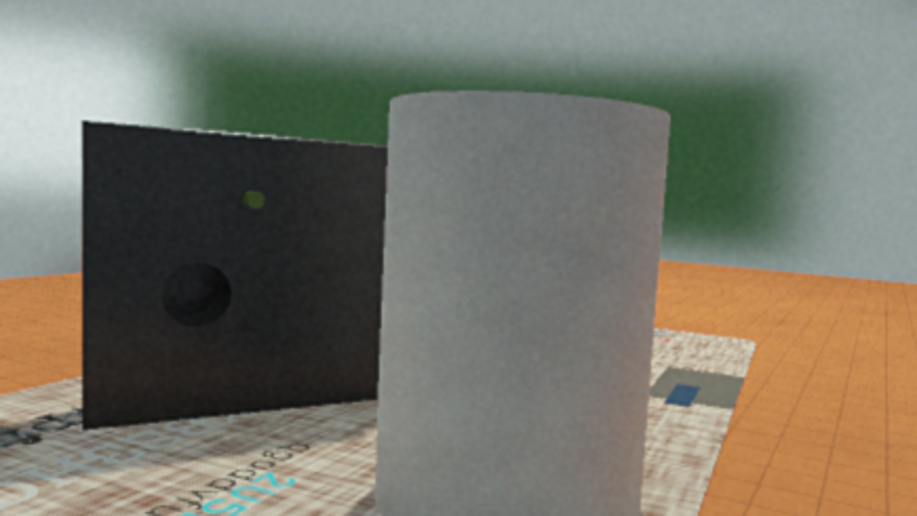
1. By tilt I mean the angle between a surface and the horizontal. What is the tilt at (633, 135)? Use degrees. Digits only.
90
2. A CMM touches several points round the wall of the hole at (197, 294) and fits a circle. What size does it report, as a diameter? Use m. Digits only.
0.021
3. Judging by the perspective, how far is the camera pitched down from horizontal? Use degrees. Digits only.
5
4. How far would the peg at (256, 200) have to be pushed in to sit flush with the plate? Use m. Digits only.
0.007
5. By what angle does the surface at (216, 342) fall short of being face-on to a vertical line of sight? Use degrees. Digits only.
90
